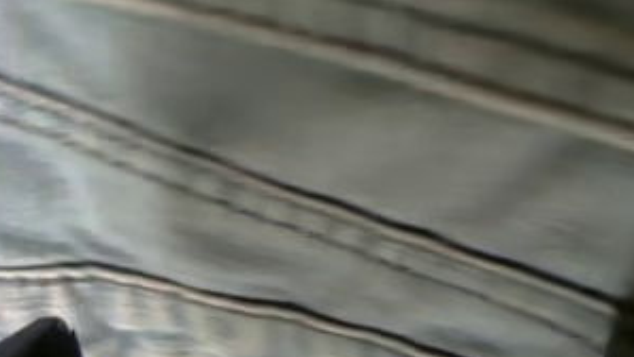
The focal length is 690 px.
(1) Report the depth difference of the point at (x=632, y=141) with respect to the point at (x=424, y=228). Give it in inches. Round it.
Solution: -1 inch
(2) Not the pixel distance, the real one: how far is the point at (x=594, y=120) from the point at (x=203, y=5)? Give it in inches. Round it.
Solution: 2 inches
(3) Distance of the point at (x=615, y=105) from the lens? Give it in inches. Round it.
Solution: 3 inches
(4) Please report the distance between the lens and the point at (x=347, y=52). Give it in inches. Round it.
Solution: 4 inches
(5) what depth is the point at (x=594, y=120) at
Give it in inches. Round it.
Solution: 3 inches
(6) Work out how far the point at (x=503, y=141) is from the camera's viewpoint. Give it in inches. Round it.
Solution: 4 inches
